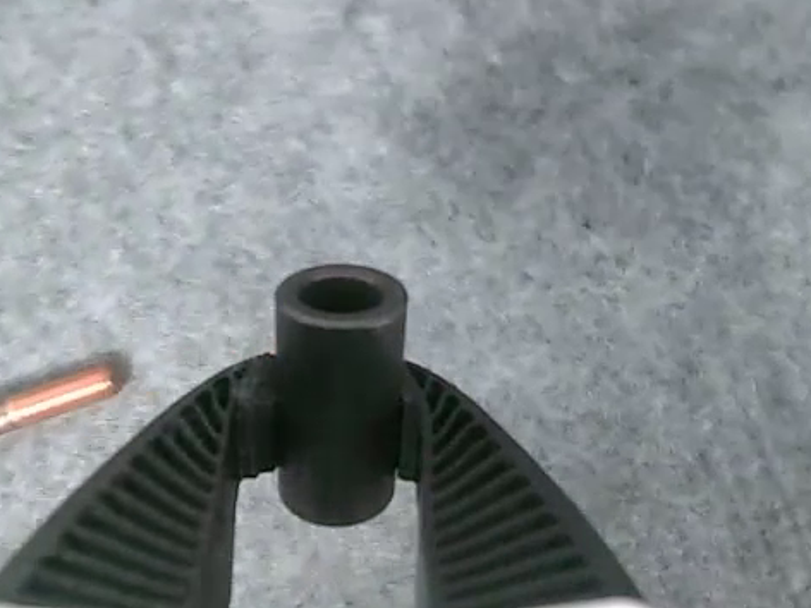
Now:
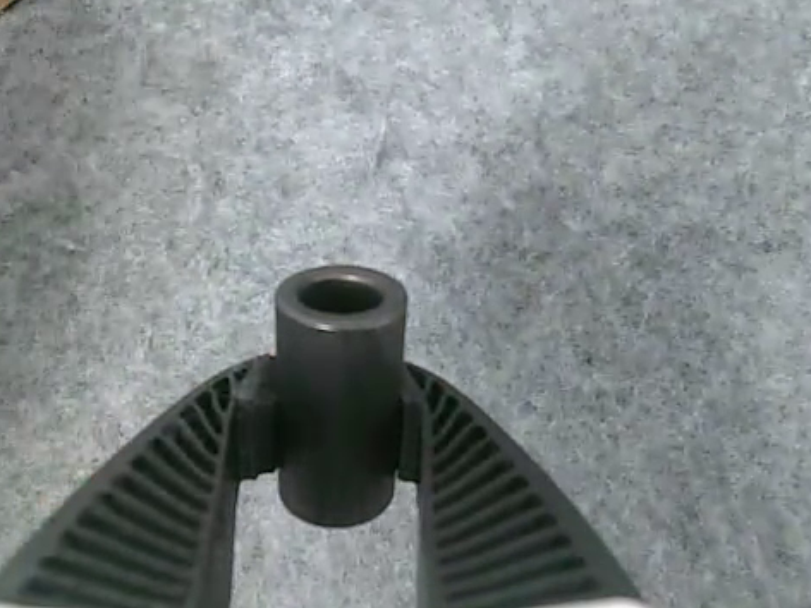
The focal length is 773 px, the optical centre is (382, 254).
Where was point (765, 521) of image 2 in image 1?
[764, 369]
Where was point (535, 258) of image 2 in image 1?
[526, 118]
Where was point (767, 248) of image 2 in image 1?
[778, 85]
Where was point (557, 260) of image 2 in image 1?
[550, 117]
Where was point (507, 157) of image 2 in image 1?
[490, 0]
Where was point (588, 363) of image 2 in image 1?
[586, 227]
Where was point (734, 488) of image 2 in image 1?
[734, 340]
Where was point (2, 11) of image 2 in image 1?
out of view
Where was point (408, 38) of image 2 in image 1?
out of view
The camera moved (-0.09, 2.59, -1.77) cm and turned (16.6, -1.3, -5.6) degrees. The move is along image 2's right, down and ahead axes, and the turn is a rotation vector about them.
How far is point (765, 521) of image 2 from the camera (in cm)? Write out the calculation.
Match in image 1: (764, 369)
Lens distortion: small
Without the rotation = (764, 369) rotated by (-16.6, 1.3, 5.6) degrees = (800, 662)
Disparity in y = 662 − 521 = 141 px
Pixels from centre = 662 − 254 = 408 px
Depth = (focal length × move down − pixels from centre × move ahead) ÷ disparity = (773 × 2.59 − 408 × (-1.77)) ÷ 141 = (2002.07 − (-722.16)) ÷ 141 = 2724.23 ÷ 141 = 19.3 cm
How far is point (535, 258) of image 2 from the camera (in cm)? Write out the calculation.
Match in image 1: (526, 118)
Lens distortion: small
Without the rotation = (526, 118) rotated by (-16.6, 1.3, 5.6) degrees = (545, 359)
Disparity in y = 359 − 258 = 101 px
Pixels from centre = 359 − 254 = 105 px
Depth = (focal length × move down − pixels from centre × move ahead) ÷ disparity = (773 × 2.59 − 105 × (-1.77)) ÷ 101 = (2002.07 − (-185.85)) ÷ 101 = 2187.92 ÷ 101 = 21.7 cm
